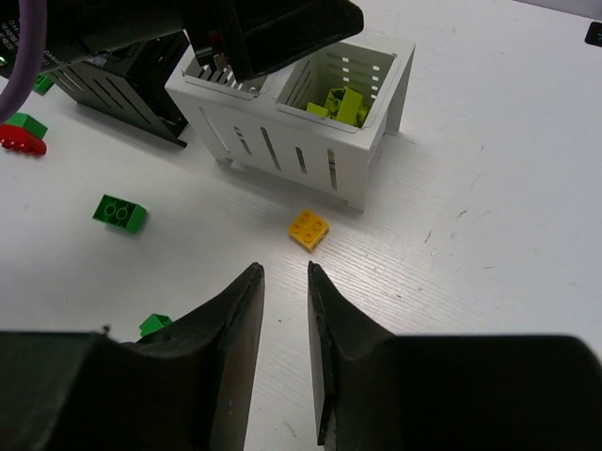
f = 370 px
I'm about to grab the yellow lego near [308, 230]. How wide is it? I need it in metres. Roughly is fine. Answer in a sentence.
It measures about 0.03 meters.

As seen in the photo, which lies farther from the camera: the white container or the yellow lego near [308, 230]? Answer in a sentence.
My answer is the yellow lego.

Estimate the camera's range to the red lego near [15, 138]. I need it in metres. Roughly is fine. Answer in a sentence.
It's 0.46 meters away.

